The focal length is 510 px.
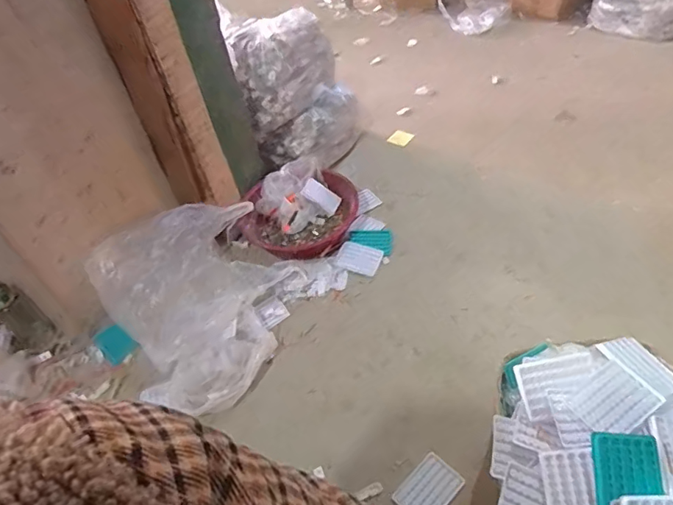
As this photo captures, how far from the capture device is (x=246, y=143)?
5.276 feet

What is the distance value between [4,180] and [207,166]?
48.1cm

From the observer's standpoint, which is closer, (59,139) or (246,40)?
(59,139)

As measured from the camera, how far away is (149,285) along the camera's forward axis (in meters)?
1.31

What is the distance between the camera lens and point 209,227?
1500mm

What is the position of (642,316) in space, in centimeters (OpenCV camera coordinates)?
(76.3, 15.9, 122.7)

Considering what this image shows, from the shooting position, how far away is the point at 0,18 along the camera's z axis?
1.08 metres

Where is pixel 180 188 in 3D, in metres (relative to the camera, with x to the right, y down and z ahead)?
(-0.455, -0.189, 1.540)

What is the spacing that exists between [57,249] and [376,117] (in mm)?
1274

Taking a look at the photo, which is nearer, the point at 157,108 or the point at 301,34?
the point at 157,108

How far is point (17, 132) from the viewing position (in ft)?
3.82

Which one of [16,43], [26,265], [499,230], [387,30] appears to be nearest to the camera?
[16,43]

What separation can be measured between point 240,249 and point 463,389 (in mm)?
793

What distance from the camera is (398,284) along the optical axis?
56.75 inches

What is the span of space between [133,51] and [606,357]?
4.126 ft

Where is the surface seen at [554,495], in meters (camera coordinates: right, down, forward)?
(0.313, 0.347, 0.714)

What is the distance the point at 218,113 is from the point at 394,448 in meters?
1.03

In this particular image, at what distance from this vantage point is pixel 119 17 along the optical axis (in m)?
1.24

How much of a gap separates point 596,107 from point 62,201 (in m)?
1.87

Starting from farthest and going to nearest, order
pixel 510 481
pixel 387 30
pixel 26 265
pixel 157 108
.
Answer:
1. pixel 387 30
2. pixel 157 108
3. pixel 26 265
4. pixel 510 481

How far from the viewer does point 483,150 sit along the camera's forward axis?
1787 millimetres

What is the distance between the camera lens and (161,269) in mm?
1319

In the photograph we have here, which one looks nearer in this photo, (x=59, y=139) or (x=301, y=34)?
(x=59, y=139)
